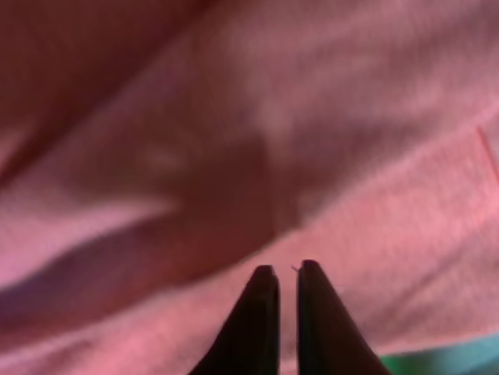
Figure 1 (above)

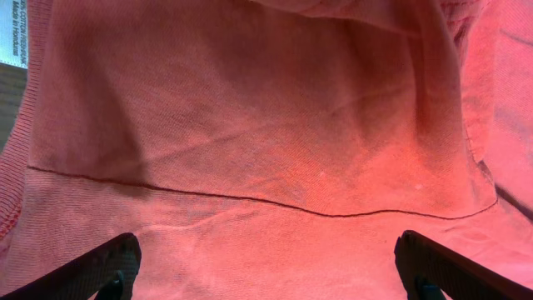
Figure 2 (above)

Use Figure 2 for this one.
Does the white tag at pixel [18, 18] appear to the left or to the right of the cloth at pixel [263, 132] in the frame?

Left.

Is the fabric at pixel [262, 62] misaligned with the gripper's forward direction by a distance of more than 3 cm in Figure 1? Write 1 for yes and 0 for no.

1

